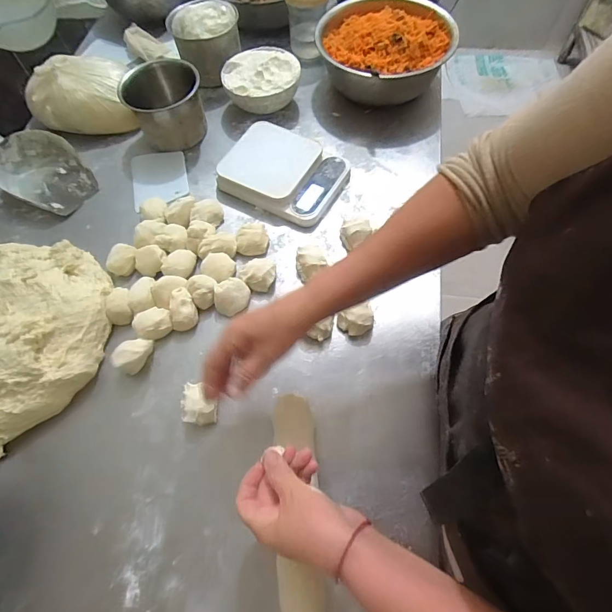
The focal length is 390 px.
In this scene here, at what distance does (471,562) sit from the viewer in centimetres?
32.5

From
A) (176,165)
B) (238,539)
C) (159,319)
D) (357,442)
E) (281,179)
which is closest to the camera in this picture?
(238,539)

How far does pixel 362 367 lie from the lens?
20.15 inches

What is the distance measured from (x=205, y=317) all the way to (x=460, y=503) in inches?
15.39

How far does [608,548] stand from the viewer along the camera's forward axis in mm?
166

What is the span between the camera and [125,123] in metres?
0.741

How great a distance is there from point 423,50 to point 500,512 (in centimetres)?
71.6

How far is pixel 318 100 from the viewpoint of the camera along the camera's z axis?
76.6 centimetres

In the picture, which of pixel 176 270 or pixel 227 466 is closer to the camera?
pixel 227 466

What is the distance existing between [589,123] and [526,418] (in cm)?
17.9

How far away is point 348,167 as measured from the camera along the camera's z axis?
25.40 inches

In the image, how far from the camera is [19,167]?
28.15 inches

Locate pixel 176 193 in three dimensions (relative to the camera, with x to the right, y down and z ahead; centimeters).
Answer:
(-22.4, -19.5, 66.9)

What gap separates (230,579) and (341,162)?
0.602m

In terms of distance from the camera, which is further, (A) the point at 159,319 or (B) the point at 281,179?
(B) the point at 281,179

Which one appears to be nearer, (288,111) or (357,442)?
(357,442)

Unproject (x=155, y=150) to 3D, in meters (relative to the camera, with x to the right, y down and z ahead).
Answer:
(-0.280, -0.290, 0.720)

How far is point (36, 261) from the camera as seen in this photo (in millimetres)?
552

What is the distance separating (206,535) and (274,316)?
271mm

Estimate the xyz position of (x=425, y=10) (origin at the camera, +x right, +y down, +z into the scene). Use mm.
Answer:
(225, -558, 729)

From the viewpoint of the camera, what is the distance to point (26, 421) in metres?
0.488

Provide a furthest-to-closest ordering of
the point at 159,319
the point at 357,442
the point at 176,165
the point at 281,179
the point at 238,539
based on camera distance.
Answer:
the point at 176,165 → the point at 281,179 → the point at 159,319 → the point at 357,442 → the point at 238,539

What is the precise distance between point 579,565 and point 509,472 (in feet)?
0.154
